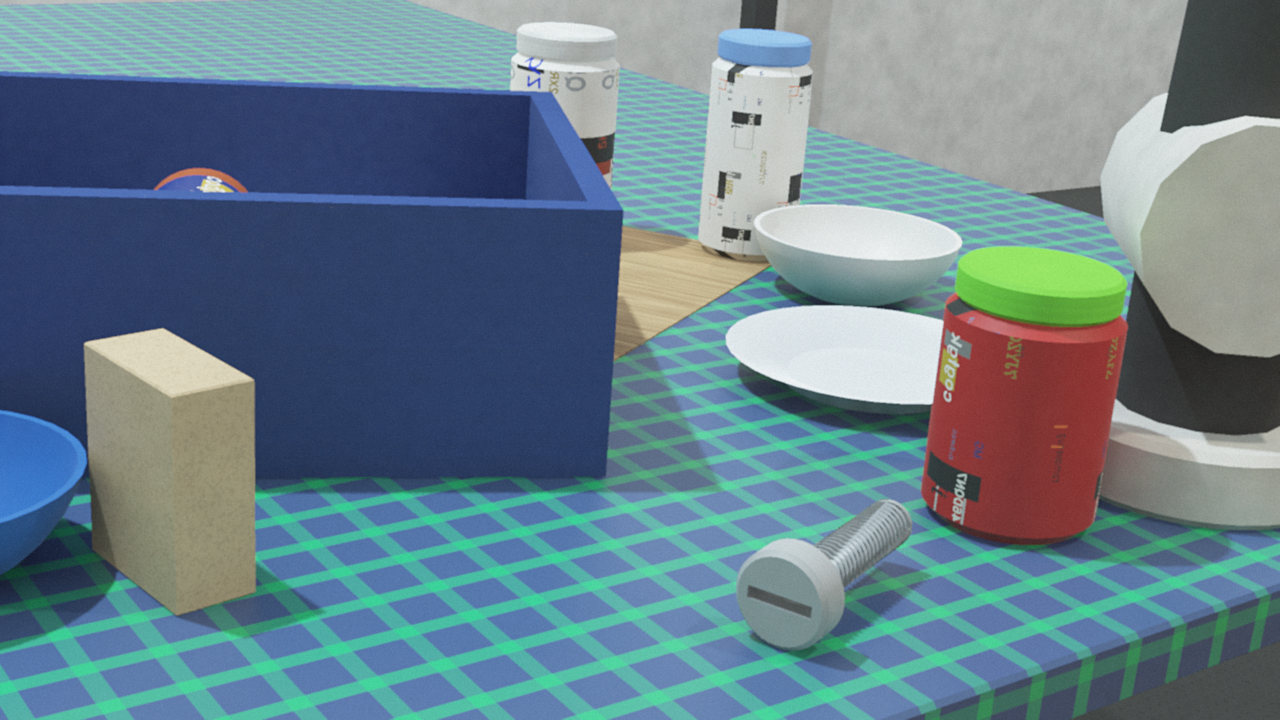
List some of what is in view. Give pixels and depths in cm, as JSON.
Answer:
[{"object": "jar", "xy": [1024, 394], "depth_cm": 68.2}, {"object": "plate", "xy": [845, 355], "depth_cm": 91.6}]

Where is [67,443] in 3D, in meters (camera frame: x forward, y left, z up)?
(0.644, 0.216, -0.032)

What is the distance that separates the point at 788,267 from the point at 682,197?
0.261 meters

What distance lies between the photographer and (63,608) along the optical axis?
603mm

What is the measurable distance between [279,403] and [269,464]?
0.091 feet

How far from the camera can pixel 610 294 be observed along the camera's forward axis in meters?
0.717

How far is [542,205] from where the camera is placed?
0.704 meters

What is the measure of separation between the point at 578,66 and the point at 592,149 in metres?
0.053

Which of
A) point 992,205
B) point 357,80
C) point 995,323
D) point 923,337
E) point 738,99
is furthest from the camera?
point 357,80

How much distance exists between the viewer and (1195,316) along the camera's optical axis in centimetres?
71.8

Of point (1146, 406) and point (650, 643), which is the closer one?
point (650, 643)

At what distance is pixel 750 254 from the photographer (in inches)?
42.66

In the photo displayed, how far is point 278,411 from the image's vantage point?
711 millimetres

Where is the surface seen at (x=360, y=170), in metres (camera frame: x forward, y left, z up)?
(0.931, 0.153, 0.104)

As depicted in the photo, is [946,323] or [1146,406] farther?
[1146,406]

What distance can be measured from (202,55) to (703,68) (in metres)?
2.175

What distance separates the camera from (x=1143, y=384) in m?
0.763

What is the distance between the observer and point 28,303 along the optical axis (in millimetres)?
679
